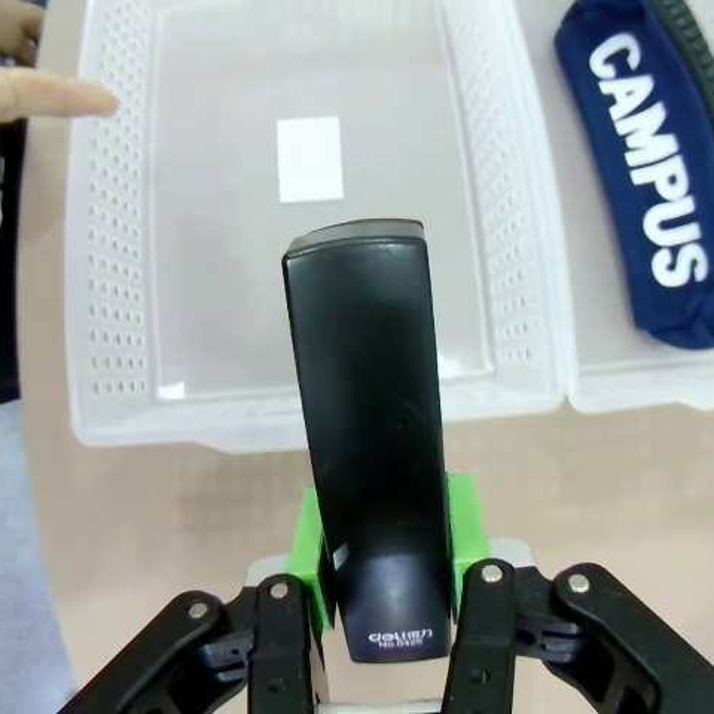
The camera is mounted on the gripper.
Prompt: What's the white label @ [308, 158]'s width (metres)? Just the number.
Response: 0.036

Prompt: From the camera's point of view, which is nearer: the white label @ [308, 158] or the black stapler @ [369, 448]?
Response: black stapler

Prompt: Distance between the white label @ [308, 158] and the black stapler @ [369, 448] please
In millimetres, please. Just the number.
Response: 230

